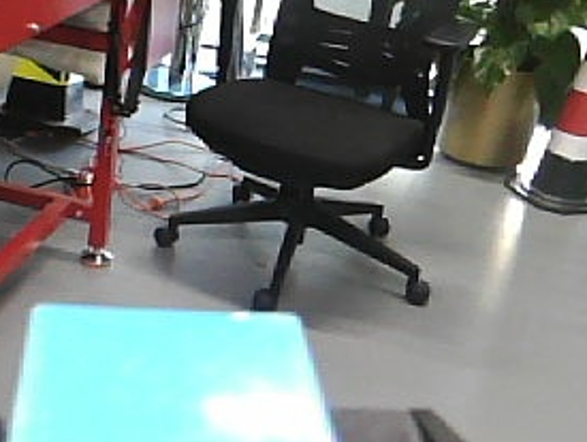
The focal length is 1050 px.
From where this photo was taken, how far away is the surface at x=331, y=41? 2.7 m
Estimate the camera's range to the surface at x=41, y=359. 0.1 m
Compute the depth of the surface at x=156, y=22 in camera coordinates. 2.4 m
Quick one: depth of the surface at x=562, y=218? 3.2 m
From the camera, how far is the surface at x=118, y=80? 2.3 m
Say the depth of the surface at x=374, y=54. 2.7 m
